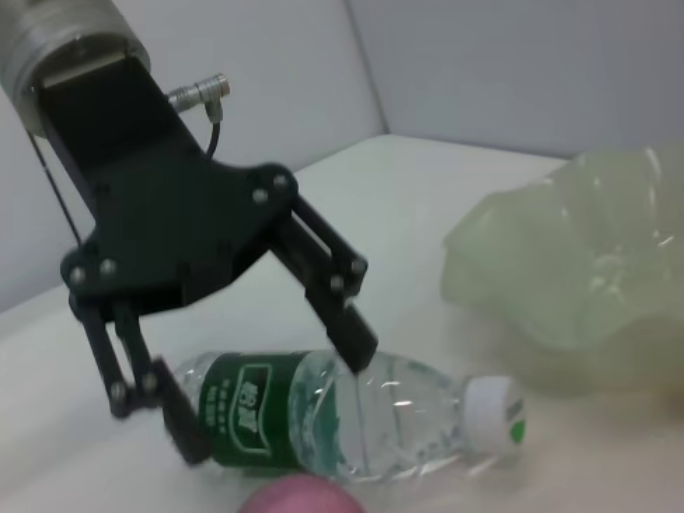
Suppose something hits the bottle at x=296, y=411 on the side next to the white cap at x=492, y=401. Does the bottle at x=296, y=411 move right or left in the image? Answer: Left
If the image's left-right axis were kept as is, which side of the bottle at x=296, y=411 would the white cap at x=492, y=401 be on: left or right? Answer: Right
